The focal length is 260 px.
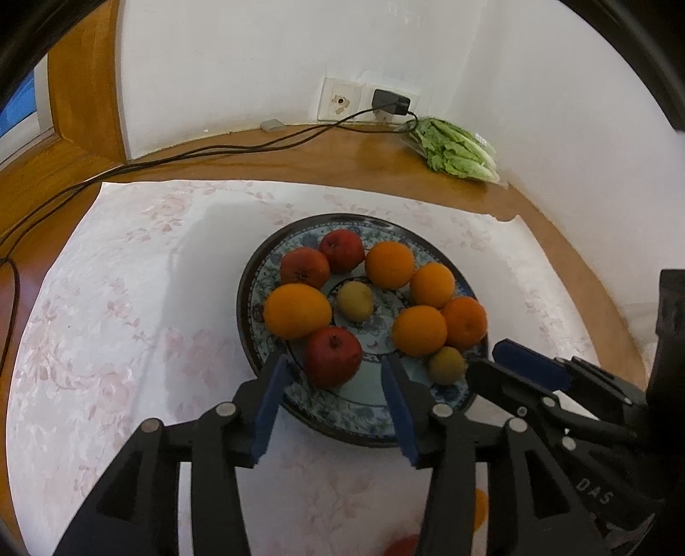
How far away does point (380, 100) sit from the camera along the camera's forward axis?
40.8 cm

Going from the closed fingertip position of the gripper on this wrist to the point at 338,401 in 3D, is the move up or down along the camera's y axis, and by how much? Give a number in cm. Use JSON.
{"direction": "down", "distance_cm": 2.5}

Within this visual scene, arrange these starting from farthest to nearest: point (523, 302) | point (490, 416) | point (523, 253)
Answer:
1. point (523, 253)
2. point (523, 302)
3. point (490, 416)

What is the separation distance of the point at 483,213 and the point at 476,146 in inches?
6.27

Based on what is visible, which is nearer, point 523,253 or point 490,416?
point 490,416

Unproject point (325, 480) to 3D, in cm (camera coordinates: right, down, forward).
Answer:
(-0.3, 9.9, 11.3)

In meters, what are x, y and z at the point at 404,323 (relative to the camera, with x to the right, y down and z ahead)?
(0.043, 0.018, 0.150)

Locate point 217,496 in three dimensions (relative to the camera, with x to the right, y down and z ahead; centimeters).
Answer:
(-2.6, 4.7, 4.2)

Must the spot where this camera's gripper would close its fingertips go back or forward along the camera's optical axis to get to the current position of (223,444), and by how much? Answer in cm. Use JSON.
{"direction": "back", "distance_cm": 7.1}

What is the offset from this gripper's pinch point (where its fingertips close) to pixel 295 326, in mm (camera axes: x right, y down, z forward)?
(-19, -17, 5)

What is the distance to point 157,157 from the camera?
271mm

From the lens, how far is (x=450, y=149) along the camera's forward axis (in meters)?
0.381

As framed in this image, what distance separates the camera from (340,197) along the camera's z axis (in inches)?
10.63

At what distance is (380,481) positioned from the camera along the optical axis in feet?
0.382

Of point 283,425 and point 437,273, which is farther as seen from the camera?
point 437,273

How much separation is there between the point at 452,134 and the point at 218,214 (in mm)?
426

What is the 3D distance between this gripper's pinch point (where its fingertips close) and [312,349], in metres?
0.012

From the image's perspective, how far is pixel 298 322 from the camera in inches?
5.31

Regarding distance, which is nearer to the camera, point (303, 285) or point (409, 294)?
point (303, 285)

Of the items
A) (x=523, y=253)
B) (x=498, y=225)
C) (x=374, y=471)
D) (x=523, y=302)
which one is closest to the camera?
(x=374, y=471)

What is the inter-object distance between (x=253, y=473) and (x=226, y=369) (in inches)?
2.40

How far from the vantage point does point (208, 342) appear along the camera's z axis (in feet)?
0.472

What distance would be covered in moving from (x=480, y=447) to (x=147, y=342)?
17.6 cm

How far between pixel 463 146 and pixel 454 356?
427 millimetres

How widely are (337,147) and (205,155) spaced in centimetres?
19.6

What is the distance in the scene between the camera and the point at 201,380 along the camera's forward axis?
0.425 ft

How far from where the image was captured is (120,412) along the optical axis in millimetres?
103
